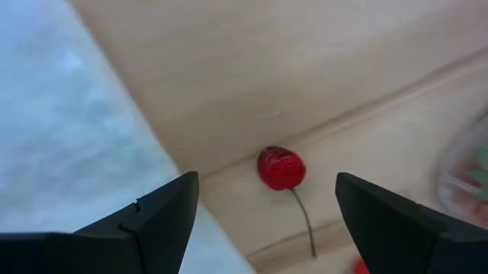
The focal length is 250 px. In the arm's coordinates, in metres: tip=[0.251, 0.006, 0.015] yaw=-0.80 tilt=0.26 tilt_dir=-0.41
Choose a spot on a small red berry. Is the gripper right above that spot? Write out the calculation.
Small red berry: pixel (281, 167)
Spot straight below the gripper: (264, 177)
Gap right in the image: about 0.007 m
Gap up in the image: about 0.006 m
Image right, in the arm's axes = (cos(yaw), sin(yaw)) = (cos(-0.80), sin(-0.80)) = (0.697, -0.717)
Image up, in the arm's axes = (-sin(yaw), cos(yaw)) = (0.717, 0.697)
Move = gap right * image right + gap up * image up = 0.007 * (0.697, -0.717) + 0.006 * (0.717, 0.697) = (0.009, -0.001) m
New position = tip + move = (0.251, 0.006) + (0.009, -0.001) = (0.260, 0.005) m
Distance to move = sqrt(0.009^2 + (-0.001)^2) = 0.009 m
Lined up (within 0.02 m)? 0.009 < 0.02, so yes
